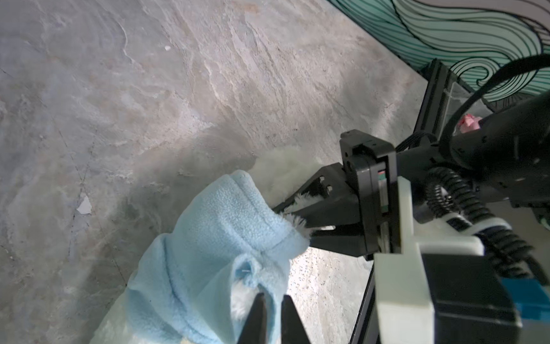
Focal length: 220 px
**Question:** Compute the depth of the spot at (327, 236) in camera coordinates. I need it in mm.
**Answer:** Approx. 164 millimeters

**Question:** The spot at (427, 39) to the spot at (66, 119), how far in mm?
**Answer:** Approx. 708 millimeters

**Question:** Compared with the spot at (93, 125), is the spot at (358, 112) closer to the camera?
**Answer:** No

